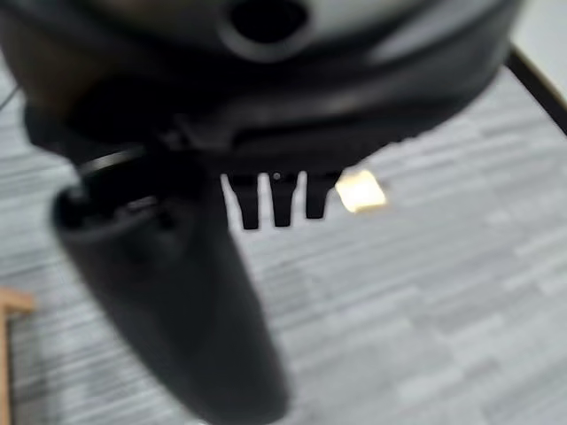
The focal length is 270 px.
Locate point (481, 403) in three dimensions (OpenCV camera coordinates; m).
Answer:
(0.380, 0.348, 0.508)

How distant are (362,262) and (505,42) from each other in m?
0.58

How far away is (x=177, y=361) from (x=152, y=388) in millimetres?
546

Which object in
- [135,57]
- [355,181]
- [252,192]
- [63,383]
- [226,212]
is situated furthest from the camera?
[355,181]

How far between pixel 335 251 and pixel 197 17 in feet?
1.94

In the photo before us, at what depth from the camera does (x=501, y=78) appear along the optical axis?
2.618ft

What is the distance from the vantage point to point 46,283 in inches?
21.05

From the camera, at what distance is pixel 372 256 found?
0.60 m

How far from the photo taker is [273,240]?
23.89 inches

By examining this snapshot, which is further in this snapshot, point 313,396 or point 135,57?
point 313,396

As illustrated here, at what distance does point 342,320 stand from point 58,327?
55.0 centimetres

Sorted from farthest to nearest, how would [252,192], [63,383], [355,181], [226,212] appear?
[355,181], [63,383], [252,192], [226,212]

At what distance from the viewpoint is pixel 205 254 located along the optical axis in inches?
2.40

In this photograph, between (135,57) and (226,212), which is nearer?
(135,57)

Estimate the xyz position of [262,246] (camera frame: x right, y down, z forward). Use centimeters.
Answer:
(-4.5, 5.7, 60.1)

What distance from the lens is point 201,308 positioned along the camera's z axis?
64mm

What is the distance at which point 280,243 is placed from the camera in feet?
1.99

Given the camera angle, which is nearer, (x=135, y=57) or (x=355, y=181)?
(x=135, y=57)

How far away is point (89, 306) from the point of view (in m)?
0.53

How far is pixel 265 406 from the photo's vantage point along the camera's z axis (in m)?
0.11

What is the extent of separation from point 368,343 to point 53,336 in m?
0.60

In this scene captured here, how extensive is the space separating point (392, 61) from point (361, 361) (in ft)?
1.93

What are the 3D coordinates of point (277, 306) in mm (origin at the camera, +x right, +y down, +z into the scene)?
(-10, 178, 557)
